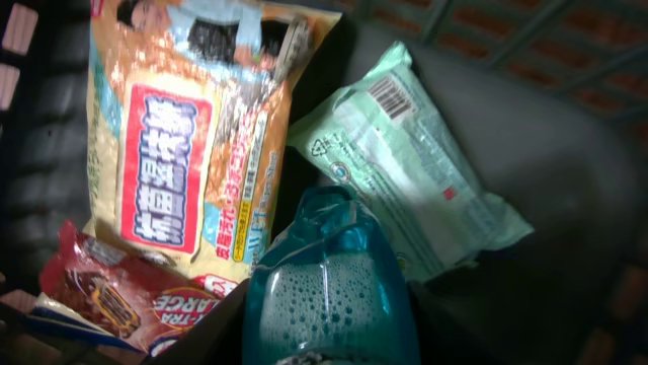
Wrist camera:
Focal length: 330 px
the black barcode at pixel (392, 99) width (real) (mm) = 15
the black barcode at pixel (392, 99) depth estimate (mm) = 174
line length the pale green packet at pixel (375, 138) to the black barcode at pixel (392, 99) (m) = 0.02
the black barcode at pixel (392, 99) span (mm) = 22
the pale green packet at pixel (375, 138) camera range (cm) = 17
